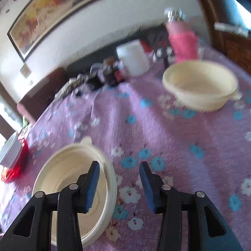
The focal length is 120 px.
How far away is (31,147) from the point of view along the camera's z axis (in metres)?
0.329

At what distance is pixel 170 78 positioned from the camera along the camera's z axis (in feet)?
0.680

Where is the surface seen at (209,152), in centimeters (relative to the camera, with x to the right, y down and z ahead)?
(10.8, 3.2, 12.2)

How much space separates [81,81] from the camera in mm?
581

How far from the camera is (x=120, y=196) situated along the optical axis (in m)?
0.130

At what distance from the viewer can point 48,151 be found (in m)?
0.266

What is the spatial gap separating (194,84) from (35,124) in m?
0.647

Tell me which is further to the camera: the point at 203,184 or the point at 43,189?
the point at 43,189

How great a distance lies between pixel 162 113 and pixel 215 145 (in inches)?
4.23

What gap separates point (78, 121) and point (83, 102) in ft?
0.353

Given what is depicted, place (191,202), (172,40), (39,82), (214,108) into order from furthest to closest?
1. (39,82)
2. (172,40)
3. (214,108)
4. (191,202)

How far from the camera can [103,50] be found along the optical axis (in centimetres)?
126.0

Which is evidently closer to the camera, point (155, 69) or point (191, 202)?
point (191, 202)

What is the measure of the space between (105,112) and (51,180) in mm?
186

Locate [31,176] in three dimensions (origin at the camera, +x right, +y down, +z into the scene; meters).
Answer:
(-0.256, 0.134, 0.225)

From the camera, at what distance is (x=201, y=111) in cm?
17.0

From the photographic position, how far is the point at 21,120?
236.8 centimetres
